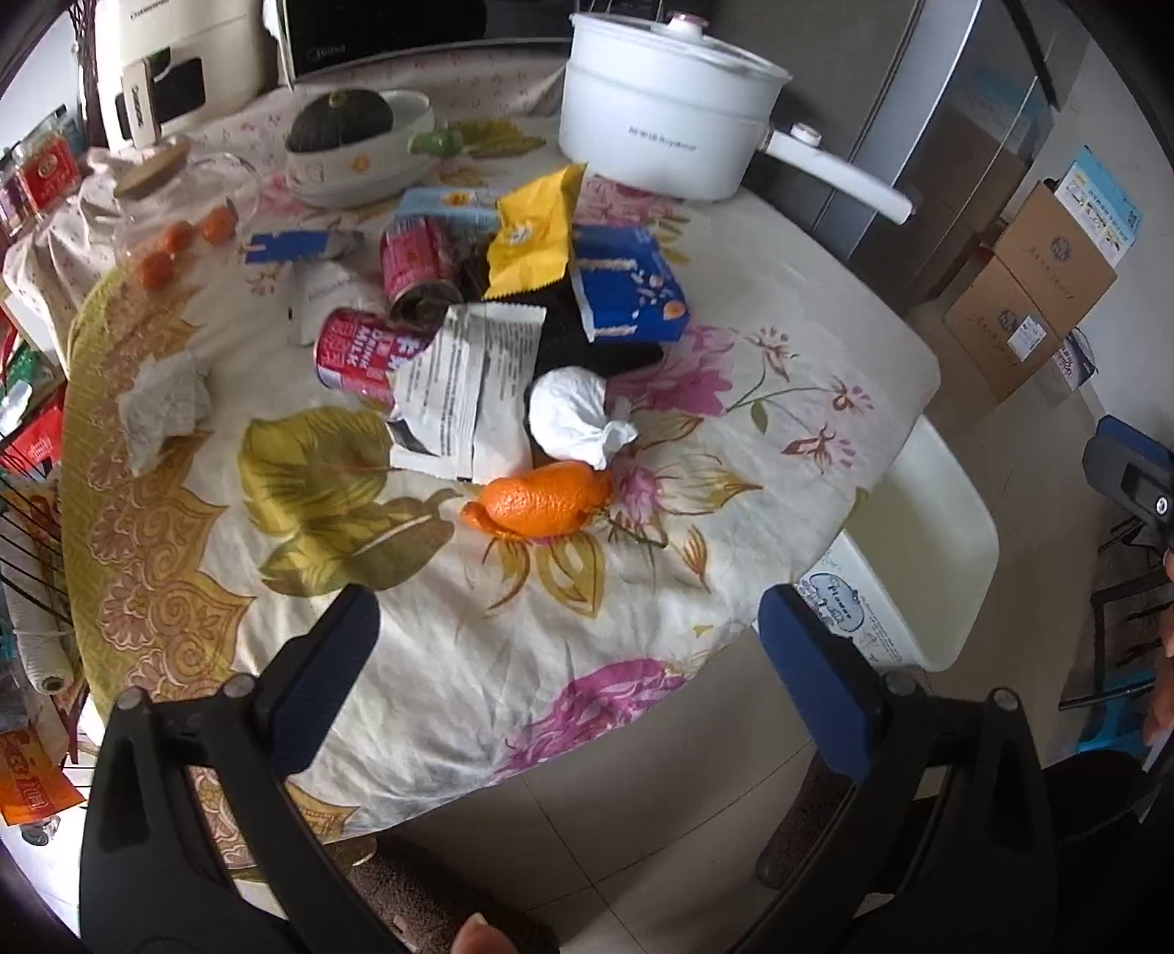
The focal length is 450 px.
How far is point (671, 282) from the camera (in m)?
0.25
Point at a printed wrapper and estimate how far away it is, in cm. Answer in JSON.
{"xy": [470, 382], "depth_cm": 21.4}
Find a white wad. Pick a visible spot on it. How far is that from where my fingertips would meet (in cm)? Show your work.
Where the fingertips would meet: pixel (566, 579), depth ≈ 13.1 cm
White wad: pixel (577, 414), depth ≈ 21.7 cm
Ahead = object depth − fingertip depth = 21.7 − 13.1 = 8.6 cm
Right of the fingertips ≈ 0.5 cm
Down from the fingertips ≈ -5.7 cm
Distance = √(ahead² + right² + down²) = √(8.6² + 0.5² + (-5.7)²) = 10.3 cm
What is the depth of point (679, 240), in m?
0.37
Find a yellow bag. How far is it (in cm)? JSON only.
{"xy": [531, 230], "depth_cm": 27.4}
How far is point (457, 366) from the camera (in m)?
0.21
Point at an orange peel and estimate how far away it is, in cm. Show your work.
Pixel: (538, 503)
Edges: (466, 521), (613, 486)
Size in the image = √((613 − 466)² + (521 − 486)²) = 151 px
Actual size ≈ 7.3 cm
Depth = focal length × actual size / size in the image = 450 × 7.3 / 151 = 21.8 cm
